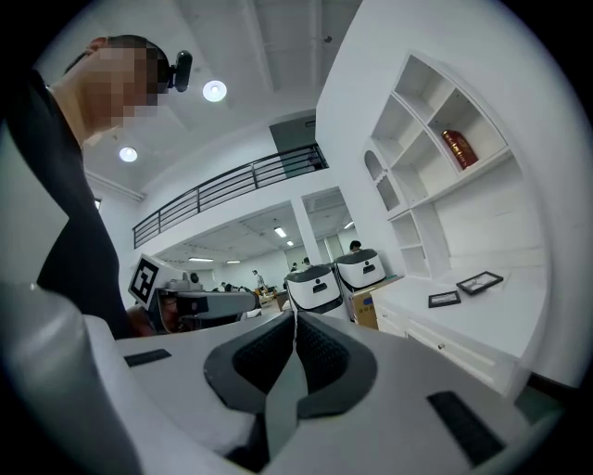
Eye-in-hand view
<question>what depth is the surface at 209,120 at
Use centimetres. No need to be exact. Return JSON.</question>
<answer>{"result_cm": 269}</answer>
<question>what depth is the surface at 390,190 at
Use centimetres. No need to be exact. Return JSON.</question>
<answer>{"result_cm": 92}</answer>
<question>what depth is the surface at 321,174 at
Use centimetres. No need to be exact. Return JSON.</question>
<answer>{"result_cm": 274}</answer>
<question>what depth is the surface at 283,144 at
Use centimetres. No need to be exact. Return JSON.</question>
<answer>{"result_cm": 366}</answer>
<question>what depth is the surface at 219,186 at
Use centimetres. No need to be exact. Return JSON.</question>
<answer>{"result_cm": 303}</answer>
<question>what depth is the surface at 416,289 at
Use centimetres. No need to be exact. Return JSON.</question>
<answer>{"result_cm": 71}</answer>
